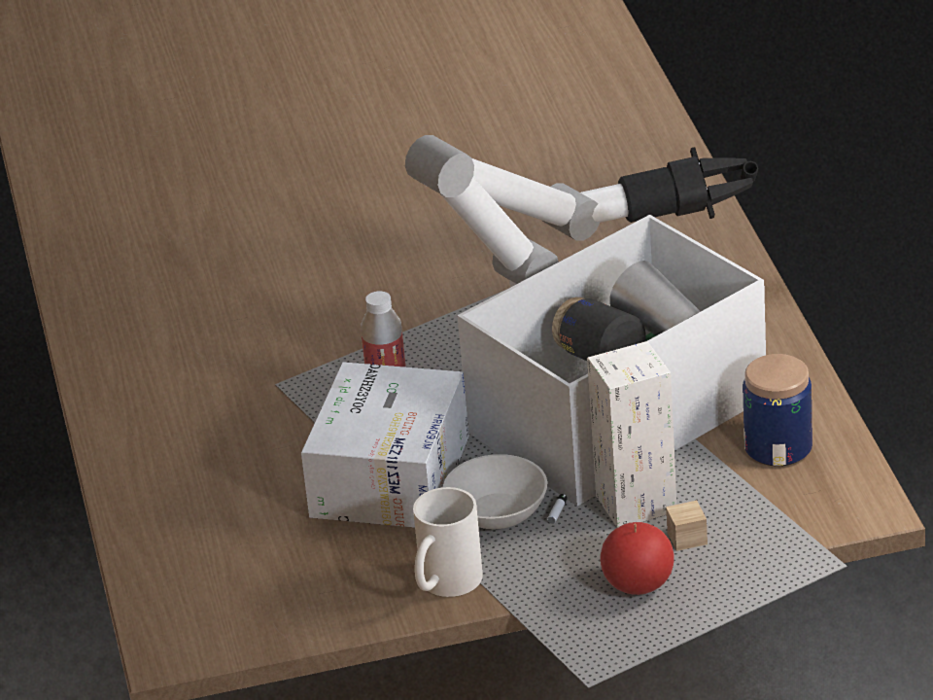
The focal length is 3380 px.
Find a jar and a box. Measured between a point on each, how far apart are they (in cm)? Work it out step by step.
Jar: pixel (595, 328), depth ~ 394.4 cm
Box: pixel (632, 434), depth ~ 379.0 cm
Offset across the image ~ 12.5 cm
Depth offset = 394.4 - 379.0 = 15.4 cm
Distance = sqrt(offset across the image**2 + depth offset**2) = sqrt(12.5**2 + 15.4**2) = 19.8 cm
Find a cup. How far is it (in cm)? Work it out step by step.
Location: (650, 298)
Edges: (637, 316), (670, 283)
Span in pixels = sqrt((670 - 637)**2 + (316 - 283)**2) = 47 px
True span ~ 5.5 cm
Depth = focal length * true span / span in pixels = 3380 * 5.5 / 47 = 395.5 cm
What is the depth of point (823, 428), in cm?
398.8
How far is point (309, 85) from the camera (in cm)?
472.6
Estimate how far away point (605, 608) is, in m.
3.745
